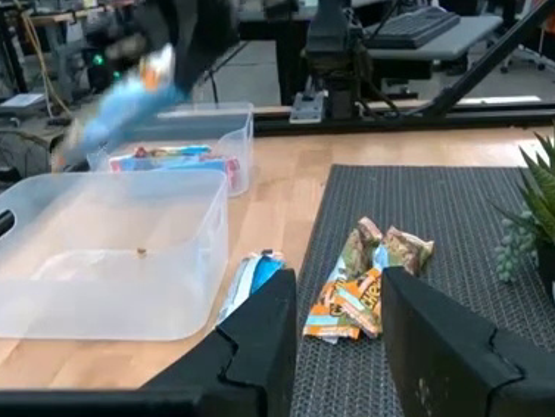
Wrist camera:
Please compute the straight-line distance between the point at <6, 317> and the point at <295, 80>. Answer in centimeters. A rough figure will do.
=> 91
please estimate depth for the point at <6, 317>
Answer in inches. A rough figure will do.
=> 14
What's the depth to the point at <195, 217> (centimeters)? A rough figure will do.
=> 48
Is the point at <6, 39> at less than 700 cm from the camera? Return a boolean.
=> true
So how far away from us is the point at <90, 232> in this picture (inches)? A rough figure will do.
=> 19
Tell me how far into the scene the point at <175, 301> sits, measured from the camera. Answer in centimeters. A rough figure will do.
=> 34
